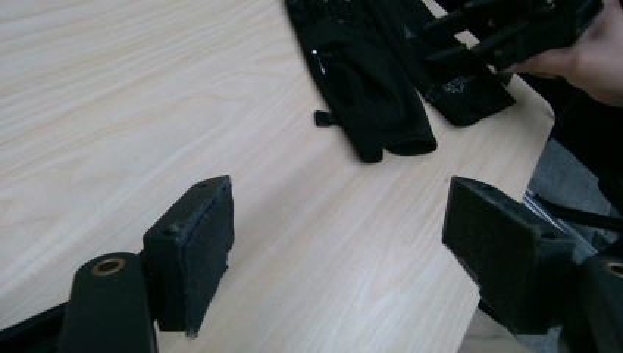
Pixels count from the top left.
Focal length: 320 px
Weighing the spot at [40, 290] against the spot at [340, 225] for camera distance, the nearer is the spot at [40, 290].
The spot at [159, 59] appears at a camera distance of 235 millimetres.
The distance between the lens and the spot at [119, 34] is 233 millimetres.
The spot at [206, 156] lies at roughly 215 millimetres from the camera.
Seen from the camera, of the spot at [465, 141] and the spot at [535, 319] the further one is the spot at [465, 141].
